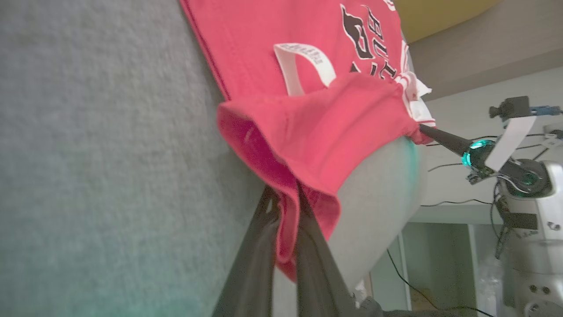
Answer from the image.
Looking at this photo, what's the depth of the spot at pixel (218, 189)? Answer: 0.108 m or so.
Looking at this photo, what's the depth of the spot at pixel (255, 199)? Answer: 0.125 m or so.
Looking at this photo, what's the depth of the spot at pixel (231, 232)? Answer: 0.113 m or so.
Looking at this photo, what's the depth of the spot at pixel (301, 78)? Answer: 0.151 m or so.
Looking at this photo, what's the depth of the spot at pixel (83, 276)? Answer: 0.068 m or so.
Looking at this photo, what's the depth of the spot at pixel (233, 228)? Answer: 0.114 m or so.
